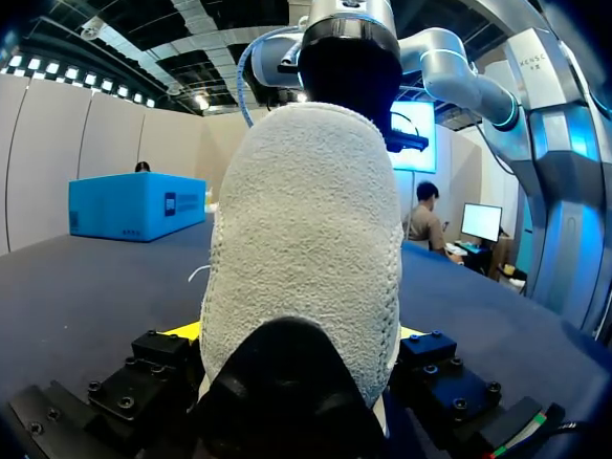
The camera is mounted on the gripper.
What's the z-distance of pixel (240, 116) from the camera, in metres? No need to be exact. ~2.37 metres.
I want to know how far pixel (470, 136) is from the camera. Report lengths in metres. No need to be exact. ~2.76 metres.
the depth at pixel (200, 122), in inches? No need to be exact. ~95 inches.
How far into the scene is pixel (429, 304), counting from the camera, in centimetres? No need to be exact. ~21 centimetres.
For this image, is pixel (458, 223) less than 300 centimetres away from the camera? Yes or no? Yes.
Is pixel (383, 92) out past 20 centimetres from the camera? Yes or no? No.
